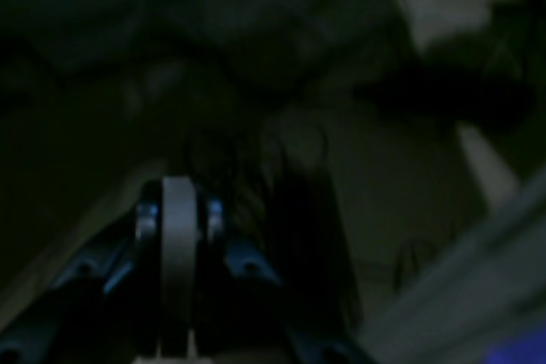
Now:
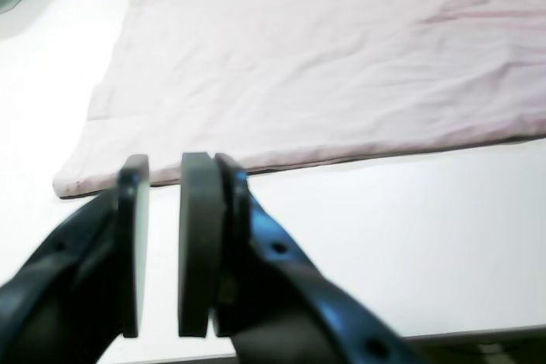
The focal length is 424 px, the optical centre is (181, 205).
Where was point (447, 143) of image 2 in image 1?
out of view
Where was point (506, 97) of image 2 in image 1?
out of view
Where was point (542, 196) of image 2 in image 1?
out of view
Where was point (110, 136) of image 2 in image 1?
out of view
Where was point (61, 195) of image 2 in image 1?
out of view
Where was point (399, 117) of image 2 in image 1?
out of view
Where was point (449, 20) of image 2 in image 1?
out of view
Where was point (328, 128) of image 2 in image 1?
out of view
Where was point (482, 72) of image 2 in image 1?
out of view
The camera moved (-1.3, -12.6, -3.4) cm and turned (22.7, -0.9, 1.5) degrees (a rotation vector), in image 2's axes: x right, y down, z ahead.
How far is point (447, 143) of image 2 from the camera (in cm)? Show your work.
In image 1: out of view, so can't triangulate
Depth by eye ≈ 25.1 cm
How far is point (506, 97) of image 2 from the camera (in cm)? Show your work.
In image 1: out of view, so can't triangulate
Depth by eye ≈ 27.0 cm
